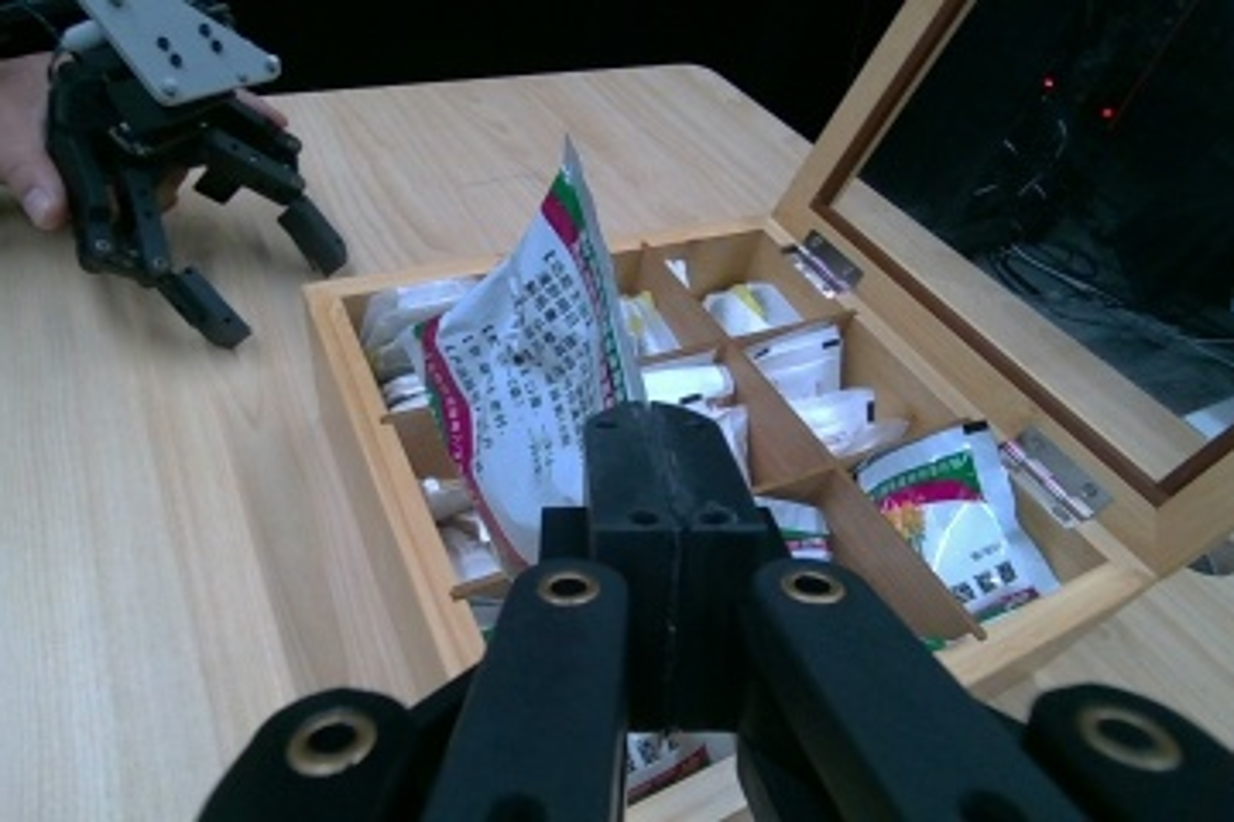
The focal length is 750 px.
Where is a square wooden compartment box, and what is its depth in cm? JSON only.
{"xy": [961, 357], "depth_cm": 30.3}
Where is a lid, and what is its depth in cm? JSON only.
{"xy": [1187, 484], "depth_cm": 24.4}
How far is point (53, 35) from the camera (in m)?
0.307
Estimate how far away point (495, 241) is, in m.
0.456
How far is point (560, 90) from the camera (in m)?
0.613
